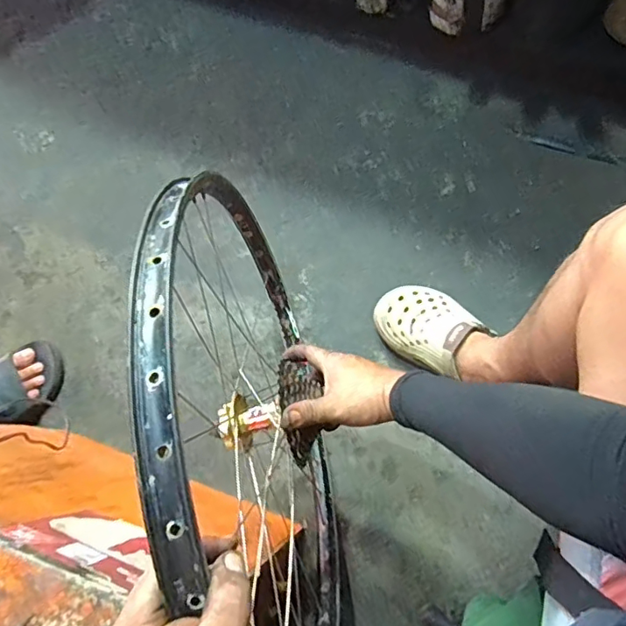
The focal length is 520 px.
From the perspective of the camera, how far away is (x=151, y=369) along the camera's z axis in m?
0.38

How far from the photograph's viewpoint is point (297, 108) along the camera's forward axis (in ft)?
3.45

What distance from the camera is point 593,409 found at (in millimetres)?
378

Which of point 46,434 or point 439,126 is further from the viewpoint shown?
point 439,126

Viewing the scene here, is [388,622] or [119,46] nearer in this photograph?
[388,622]

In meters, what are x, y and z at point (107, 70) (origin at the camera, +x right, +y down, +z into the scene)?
(-0.428, -0.520, 1.138)

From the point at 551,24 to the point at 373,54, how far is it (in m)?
0.35

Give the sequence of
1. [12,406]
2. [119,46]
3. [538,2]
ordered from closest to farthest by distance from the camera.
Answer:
[538,2] < [12,406] < [119,46]

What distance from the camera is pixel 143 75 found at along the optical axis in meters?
1.12

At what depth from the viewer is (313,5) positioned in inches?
40.14

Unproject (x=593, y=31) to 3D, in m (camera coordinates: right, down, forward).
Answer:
(0.518, -0.519, 0.857)

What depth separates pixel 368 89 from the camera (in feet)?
3.37

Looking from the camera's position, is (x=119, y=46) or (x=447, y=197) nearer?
(x=447, y=197)

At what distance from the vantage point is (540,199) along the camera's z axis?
3.076ft

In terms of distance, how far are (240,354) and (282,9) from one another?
0.73 meters

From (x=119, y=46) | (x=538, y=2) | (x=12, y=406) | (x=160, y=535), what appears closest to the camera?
(x=160, y=535)

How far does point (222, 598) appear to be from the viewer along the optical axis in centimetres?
34.7

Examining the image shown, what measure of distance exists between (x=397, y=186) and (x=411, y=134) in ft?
0.39

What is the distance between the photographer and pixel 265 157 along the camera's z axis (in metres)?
1.04

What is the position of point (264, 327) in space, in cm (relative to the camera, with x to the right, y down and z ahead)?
(-7.8, 2.0, 95.7)

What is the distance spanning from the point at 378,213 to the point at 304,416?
1.684 feet

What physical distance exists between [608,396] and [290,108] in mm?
864

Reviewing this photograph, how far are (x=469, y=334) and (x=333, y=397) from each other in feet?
1.04
